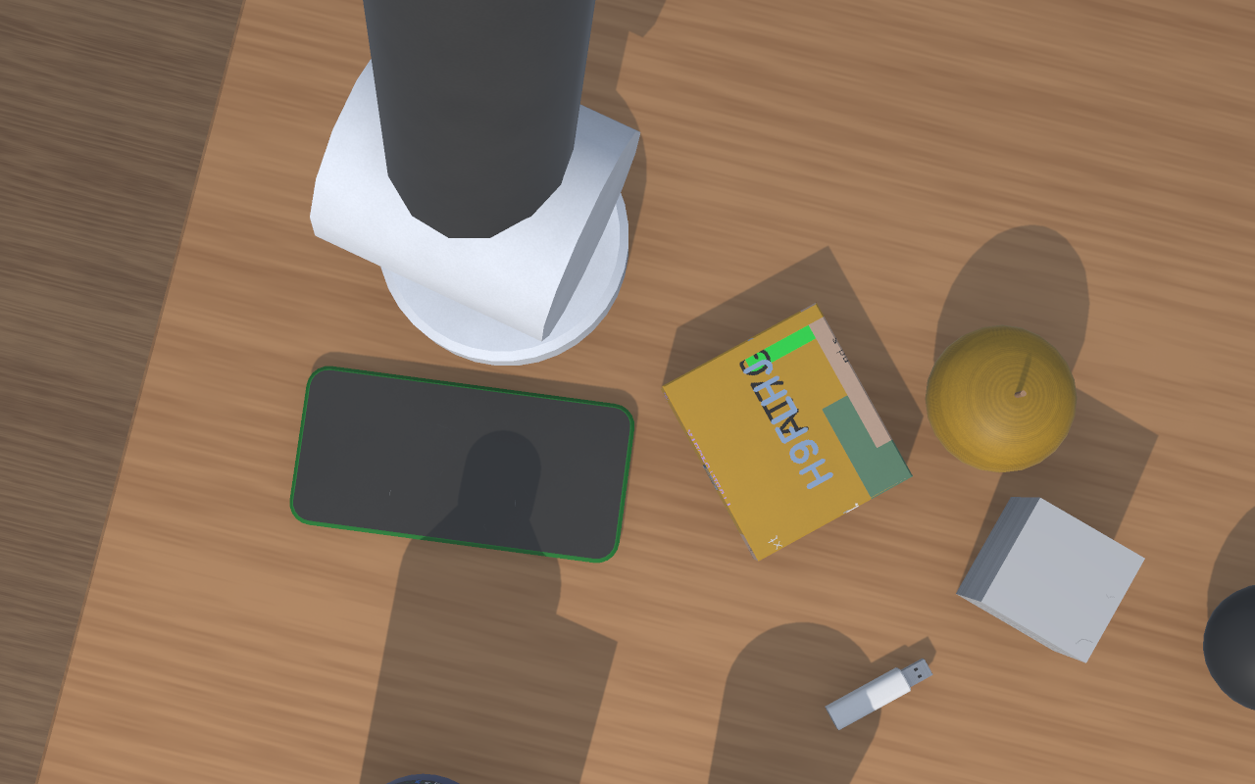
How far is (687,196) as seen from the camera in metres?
0.733

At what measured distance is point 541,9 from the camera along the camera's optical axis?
395mm

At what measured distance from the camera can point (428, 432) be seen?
28.25 inches

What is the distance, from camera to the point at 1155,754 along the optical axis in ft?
2.354

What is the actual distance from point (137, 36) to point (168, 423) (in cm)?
87.7

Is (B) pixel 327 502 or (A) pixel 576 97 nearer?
(A) pixel 576 97

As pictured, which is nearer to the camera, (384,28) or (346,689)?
(384,28)

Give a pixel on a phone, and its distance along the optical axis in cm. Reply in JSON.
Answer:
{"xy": [462, 464], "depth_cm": 71.7}

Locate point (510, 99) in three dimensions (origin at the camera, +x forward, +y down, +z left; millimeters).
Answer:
(439, -82, 33)

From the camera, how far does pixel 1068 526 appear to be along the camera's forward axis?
0.672m

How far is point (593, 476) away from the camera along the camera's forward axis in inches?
28.20

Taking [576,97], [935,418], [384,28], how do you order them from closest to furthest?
[384,28], [576,97], [935,418]

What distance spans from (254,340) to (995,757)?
0.391m

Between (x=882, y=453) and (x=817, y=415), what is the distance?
0.110 feet

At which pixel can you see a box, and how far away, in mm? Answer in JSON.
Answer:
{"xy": [785, 432], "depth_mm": 699}

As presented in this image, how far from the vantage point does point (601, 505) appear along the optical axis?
71.6 centimetres

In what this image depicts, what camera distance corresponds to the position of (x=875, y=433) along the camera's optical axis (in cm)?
69.9

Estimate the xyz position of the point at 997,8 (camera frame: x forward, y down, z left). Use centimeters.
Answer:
(73.8, -18.0, -17.4)

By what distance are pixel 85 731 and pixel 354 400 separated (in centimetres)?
19.4
